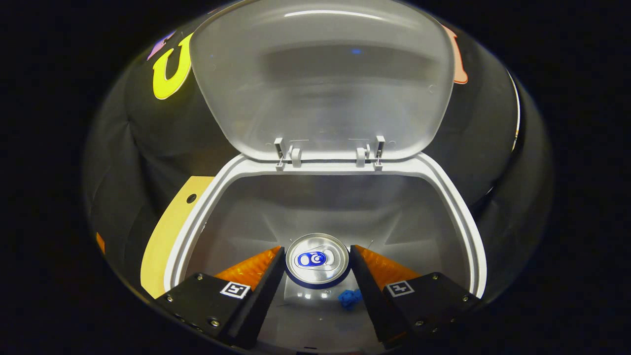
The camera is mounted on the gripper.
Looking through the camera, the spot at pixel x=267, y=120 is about 11.6 cm away.
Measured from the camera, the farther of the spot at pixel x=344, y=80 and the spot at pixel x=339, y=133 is the spot at pixel x=339, y=133.
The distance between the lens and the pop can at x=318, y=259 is 12.5 cm.
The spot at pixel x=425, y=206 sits 12.4 cm from the camera.
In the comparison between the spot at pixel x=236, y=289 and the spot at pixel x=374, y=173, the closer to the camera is the spot at pixel x=236, y=289.
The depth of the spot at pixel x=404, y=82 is 7.3 cm.
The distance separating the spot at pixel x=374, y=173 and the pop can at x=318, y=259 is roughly 10.1 cm.
